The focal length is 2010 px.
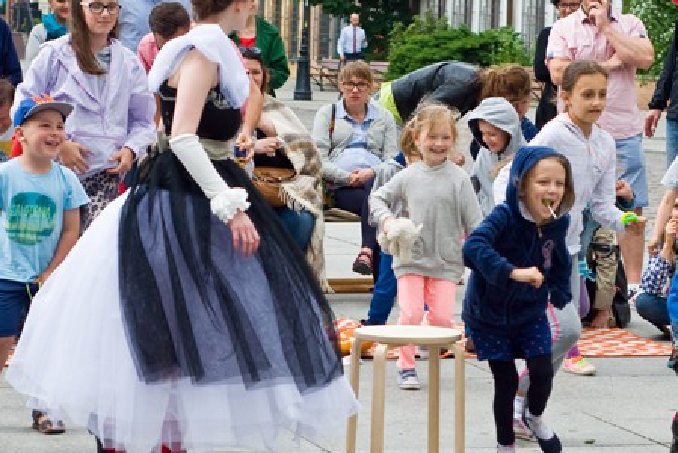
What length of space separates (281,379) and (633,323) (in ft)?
18.9

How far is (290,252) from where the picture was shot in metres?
7.29

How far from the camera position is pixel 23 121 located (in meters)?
8.96

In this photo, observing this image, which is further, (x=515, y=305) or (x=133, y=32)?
(x=133, y=32)

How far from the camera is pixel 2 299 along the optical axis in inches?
340

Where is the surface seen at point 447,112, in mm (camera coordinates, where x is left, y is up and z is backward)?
(-543, 569, -10081)

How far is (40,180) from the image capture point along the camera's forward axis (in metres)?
8.76

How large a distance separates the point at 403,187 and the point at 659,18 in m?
28.3

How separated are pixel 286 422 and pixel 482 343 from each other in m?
1.17

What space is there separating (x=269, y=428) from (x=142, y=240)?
0.81 metres

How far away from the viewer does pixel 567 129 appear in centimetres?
945

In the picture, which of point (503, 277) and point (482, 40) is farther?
point (482, 40)

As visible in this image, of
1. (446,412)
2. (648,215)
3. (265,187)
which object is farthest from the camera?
(648,215)

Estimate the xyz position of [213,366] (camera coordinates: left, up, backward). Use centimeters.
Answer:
(43, -48, -697)

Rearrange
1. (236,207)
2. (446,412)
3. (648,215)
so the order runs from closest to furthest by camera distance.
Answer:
1. (236,207)
2. (446,412)
3. (648,215)

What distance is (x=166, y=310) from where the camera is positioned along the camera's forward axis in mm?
7032

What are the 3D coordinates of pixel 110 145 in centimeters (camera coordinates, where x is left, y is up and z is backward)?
(113, 40, -1001)

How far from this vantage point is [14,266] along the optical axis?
8.65 metres

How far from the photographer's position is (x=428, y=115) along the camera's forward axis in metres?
10.1

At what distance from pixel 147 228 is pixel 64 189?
1.74 m

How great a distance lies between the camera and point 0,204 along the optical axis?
870 centimetres

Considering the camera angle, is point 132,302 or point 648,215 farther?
point 648,215

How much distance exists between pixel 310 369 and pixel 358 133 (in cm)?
619
